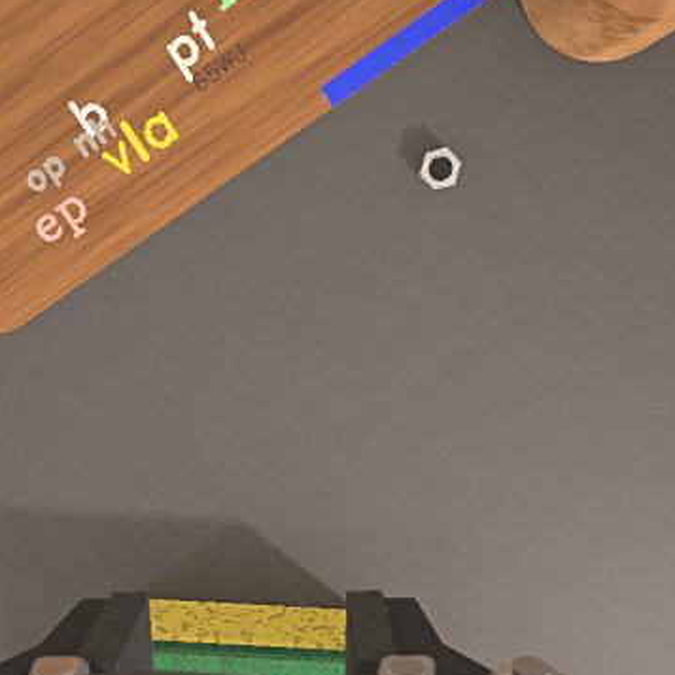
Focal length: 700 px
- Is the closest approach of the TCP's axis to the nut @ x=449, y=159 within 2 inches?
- No
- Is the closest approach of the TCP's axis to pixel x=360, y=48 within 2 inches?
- No
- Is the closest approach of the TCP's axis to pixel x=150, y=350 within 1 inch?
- No
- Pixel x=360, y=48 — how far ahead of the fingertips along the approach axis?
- Around 10.4 centimetres to go.
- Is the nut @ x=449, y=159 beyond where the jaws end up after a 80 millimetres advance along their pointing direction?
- Yes
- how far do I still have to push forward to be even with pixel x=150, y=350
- 10.3 centimetres forward.
